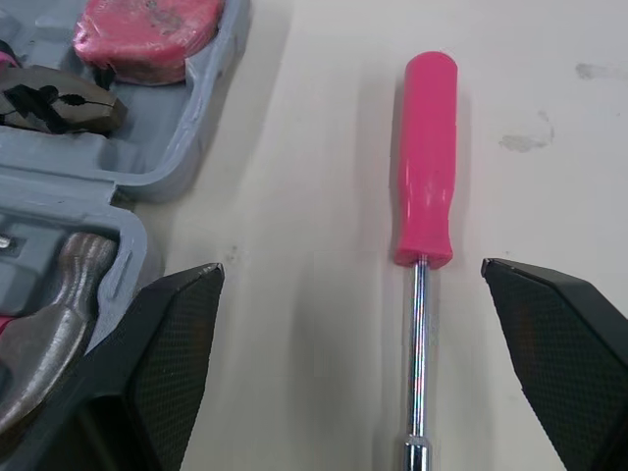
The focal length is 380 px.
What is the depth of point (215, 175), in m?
0.153
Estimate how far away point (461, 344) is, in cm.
13.2
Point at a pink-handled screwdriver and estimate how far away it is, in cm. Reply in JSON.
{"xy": [428, 118], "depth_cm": 14.7}
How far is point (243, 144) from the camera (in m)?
0.160
